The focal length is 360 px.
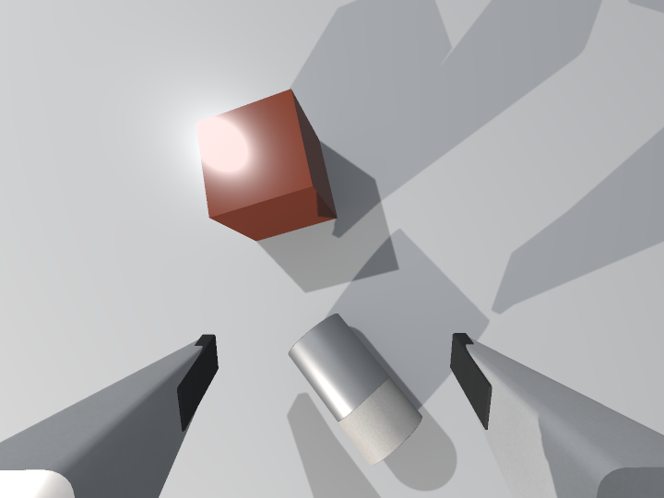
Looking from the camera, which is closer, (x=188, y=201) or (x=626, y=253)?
(x=626, y=253)

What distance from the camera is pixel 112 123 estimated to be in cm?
21.4

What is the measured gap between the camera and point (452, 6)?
0.178 m

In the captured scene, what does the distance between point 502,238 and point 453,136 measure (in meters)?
0.051

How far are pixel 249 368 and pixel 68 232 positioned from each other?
0.134m

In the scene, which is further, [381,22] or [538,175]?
[381,22]

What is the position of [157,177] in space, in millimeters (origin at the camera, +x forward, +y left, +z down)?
(199, 95, -39)

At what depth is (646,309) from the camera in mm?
136

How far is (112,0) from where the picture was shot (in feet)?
0.770

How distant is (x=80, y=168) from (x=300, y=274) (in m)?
0.151

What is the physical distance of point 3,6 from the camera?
0.259 m

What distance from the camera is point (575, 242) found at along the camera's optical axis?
146 millimetres

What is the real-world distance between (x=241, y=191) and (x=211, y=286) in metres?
0.063

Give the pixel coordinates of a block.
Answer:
[265,169]

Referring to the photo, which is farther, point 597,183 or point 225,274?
point 225,274

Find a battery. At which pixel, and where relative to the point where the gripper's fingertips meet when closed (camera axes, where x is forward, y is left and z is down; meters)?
[355,388], offset (-0.004, -0.008, 0.012)

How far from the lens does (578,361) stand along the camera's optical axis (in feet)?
0.450

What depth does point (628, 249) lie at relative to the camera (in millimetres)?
141

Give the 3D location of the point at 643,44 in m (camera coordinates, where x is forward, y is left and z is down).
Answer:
(0.154, -0.132, -0.086)
